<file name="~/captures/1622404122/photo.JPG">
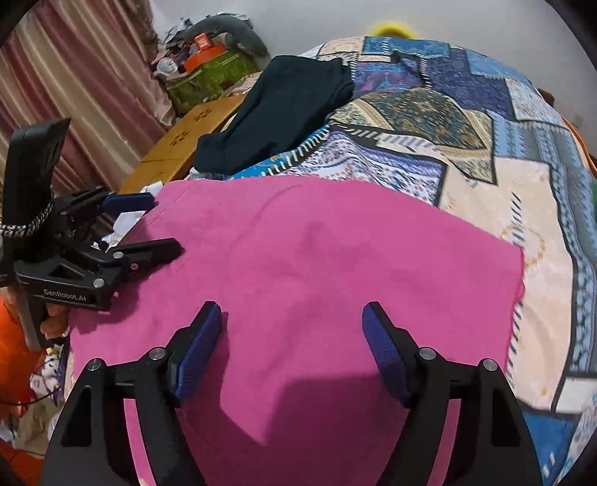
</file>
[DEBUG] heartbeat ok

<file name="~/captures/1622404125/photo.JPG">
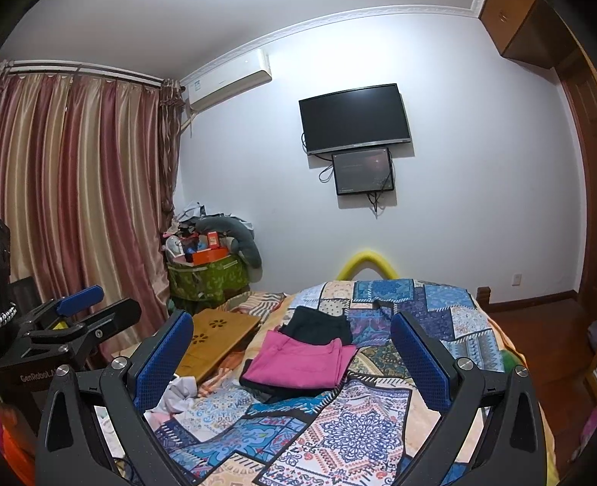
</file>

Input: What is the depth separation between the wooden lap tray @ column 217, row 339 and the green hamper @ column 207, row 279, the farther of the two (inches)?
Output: 31.2
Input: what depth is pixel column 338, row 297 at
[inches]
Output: 36.1
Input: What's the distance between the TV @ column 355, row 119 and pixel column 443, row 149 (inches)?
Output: 25.5
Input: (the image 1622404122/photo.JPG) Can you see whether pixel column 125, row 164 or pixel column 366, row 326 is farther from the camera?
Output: pixel column 125, row 164
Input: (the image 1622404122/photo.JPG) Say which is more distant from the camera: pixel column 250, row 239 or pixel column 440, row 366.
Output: pixel column 250, row 239
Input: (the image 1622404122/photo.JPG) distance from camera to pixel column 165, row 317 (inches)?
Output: 4.6
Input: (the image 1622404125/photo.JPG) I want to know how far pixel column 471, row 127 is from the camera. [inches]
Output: 45.9
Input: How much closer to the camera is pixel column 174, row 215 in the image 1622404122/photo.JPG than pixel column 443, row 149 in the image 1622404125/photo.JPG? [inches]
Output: 43.6
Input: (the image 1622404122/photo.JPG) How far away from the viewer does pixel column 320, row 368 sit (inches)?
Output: 3.7
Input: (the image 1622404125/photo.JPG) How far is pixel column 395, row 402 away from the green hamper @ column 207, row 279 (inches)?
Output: 60.1
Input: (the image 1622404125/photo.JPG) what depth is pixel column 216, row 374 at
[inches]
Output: 26.5
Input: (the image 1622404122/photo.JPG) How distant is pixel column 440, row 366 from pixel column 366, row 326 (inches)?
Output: 1.7
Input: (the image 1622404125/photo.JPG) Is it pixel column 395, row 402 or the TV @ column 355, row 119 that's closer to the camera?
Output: pixel column 395, row 402
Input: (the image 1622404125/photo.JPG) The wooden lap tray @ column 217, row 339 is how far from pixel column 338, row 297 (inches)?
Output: 19.9
